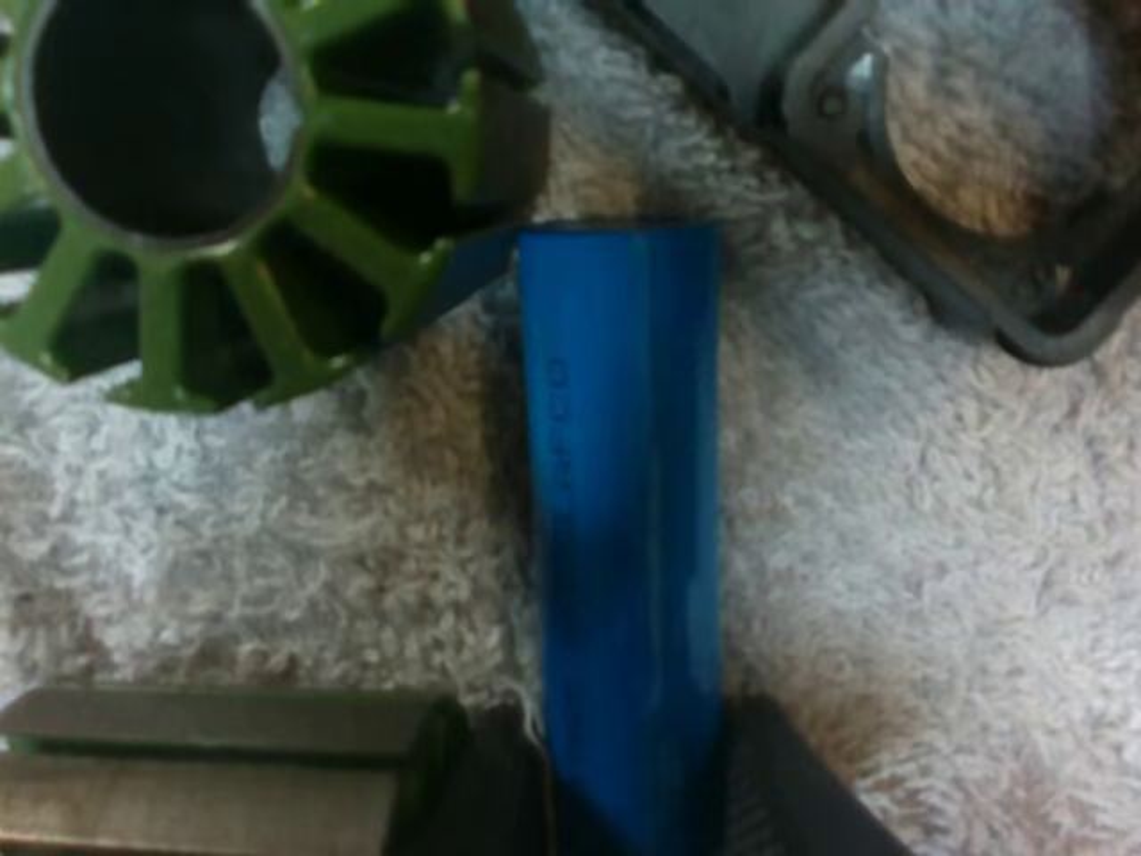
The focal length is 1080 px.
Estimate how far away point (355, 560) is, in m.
0.110
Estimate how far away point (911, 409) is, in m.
0.103
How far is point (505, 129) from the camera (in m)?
0.074
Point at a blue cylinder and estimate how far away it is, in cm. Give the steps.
Position in the image: (619, 302)
Endpoints: (539, 542), (716, 541)
Apparent size = sqrt((716 - 539)**2 + (542 - 541)**2) = 177 px
True size ~ 1.3 cm
Depth = focal length * true size / apparent size = 1080 * 1.3 / 177 = 7.9 cm
